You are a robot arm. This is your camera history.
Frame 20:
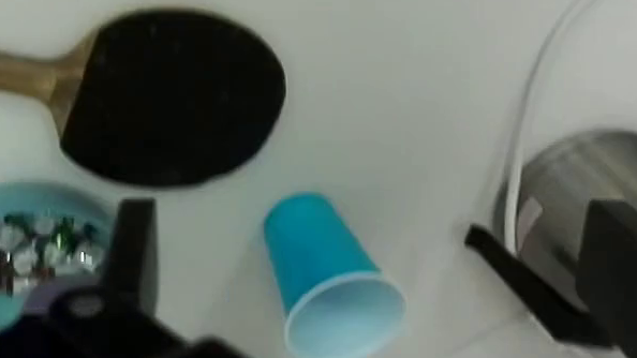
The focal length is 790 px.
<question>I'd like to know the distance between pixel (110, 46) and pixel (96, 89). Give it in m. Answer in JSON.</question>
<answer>{"value_m": 0.031}</answer>
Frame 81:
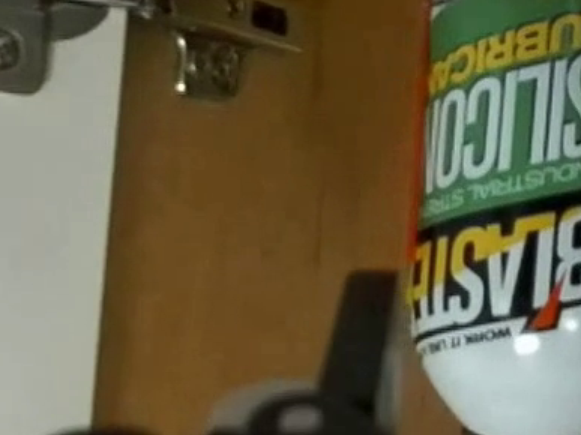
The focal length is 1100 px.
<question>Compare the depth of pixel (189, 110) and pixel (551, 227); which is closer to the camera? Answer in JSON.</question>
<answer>{"value": "pixel (551, 227)"}</answer>
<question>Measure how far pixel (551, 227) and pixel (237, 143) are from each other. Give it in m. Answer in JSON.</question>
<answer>{"value_m": 0.145}</answer>
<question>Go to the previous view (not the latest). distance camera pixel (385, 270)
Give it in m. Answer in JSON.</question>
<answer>{"value_m": 0.716}</answer>
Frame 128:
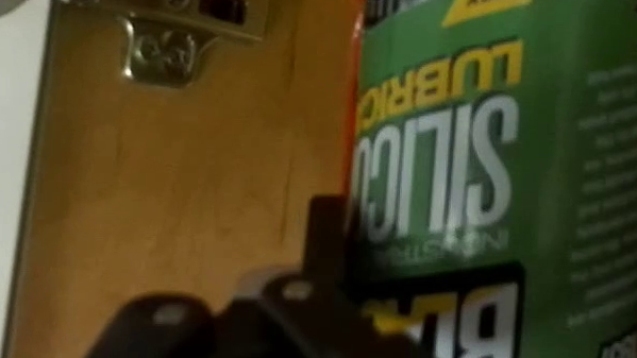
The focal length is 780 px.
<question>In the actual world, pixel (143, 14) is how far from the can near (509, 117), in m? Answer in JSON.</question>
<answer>{"value_m": 0.130}</answer>
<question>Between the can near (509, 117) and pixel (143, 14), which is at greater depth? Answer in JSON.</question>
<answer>{"value": "pixel (143, 14)"}</answer>
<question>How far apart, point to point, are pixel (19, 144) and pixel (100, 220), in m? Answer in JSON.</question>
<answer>{"value_m": 0.037}</answer>
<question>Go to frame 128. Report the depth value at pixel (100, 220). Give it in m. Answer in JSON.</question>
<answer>{"value_m": 0.239}</answer>
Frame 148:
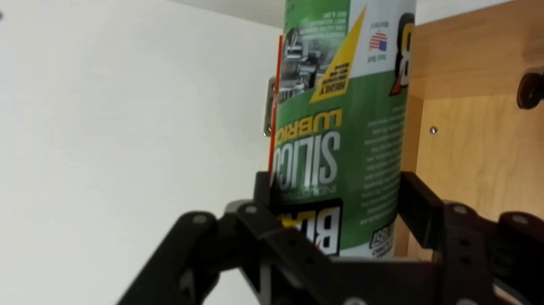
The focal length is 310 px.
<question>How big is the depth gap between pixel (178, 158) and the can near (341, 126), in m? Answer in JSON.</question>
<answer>{"value_m": 0.190}</answer>
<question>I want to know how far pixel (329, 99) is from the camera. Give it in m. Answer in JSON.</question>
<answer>{"value_m": 0.133}</answer>
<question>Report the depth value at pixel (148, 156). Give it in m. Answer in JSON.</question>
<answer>{"value_m": 0.311}</answer>
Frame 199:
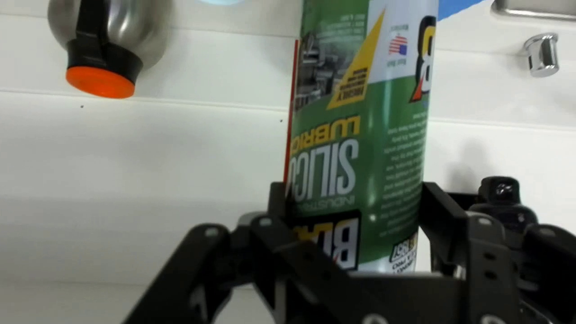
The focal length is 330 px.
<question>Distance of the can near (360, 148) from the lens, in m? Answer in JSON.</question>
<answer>{"value_m": 0.128}</answer>
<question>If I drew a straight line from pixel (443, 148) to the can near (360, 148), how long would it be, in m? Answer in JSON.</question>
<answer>{"value_m": 0.568}</answer>
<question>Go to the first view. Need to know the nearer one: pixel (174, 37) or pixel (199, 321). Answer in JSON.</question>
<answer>{"value": "pixel (174, 37)"}</answer>
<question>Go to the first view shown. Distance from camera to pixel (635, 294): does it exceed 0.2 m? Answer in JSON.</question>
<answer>{"value": false}</answer>
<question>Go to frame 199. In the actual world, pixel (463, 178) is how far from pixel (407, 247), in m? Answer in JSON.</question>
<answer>{"value_m": 0.556}</answer>
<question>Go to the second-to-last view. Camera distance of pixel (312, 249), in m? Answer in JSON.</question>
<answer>{"value_m": 0.091}</answer>
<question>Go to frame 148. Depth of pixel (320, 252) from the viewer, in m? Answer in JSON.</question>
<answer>{"value_m": 0.090}</answer>
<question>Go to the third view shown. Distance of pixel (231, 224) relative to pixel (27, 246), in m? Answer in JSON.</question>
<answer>{"value_m": 0.073}</answer>
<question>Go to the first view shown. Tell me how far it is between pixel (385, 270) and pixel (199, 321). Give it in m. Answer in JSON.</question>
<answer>{"value_m": 0.170}</answer>
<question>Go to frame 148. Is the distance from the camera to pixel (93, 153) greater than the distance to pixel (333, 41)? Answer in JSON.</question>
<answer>{"value": true}</answer>
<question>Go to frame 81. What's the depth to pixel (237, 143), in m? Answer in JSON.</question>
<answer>{"value_m": 0.358}</answer>
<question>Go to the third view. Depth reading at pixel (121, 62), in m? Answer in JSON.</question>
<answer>{"value_m": 0.234}</answer>
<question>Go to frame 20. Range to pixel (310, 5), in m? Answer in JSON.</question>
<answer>{"value_m": 0.519}</answer>
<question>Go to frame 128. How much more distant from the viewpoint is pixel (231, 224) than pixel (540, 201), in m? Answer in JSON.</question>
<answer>{"value_m": 0.143}</answer>
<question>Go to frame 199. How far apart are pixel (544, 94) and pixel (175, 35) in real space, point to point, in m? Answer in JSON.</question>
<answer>{"value_m": 0.752}</answer>
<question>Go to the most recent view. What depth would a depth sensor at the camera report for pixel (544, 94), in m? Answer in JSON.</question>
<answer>{"value_m": 0.677}</answer>
